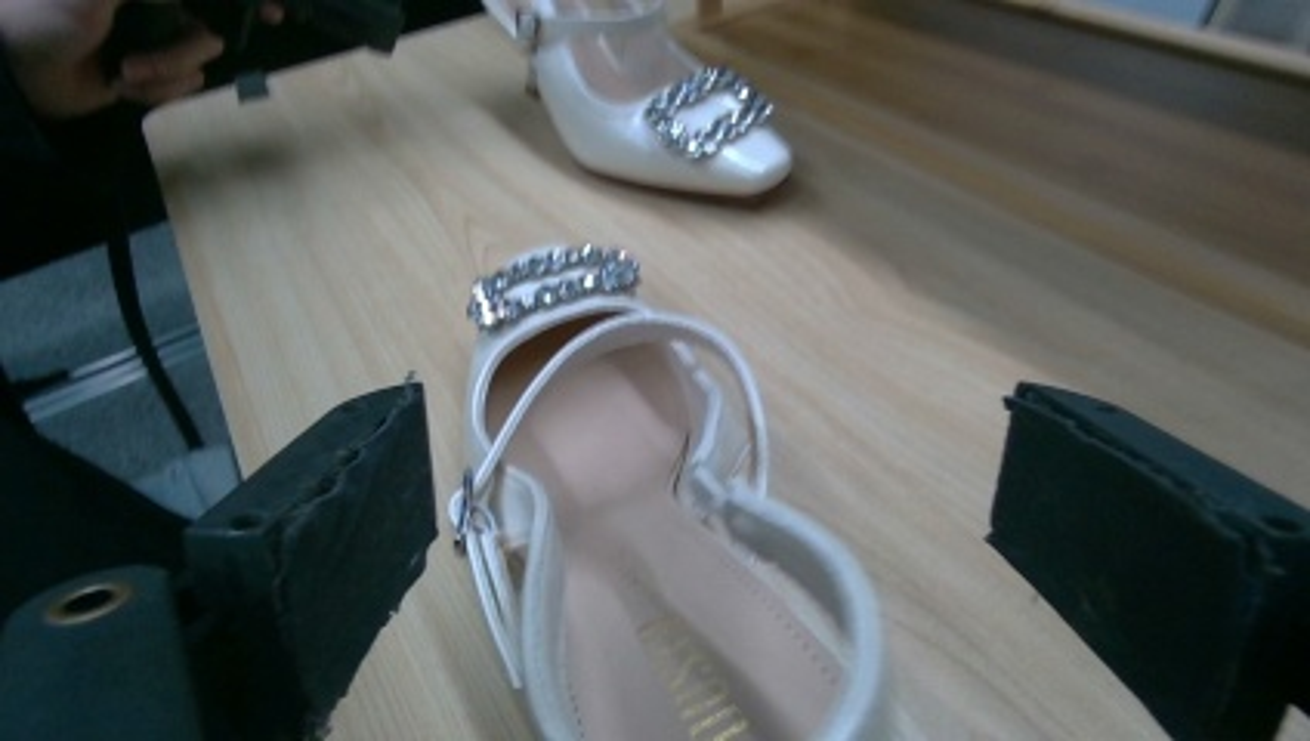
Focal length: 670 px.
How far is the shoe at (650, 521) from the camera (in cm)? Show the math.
Real span ≈ 9.7 cm
Endpoints: (485, 615), (767, 456)
Apparent span = sqrt((767 - 485)^2 + (615 - 456)^2) = 324 px
Distance = focal length * real span / apparent span = 670 * 9.7 / 324 = 20.1 cm
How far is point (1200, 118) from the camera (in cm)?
35.1
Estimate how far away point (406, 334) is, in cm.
27.4
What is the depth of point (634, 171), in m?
0.324
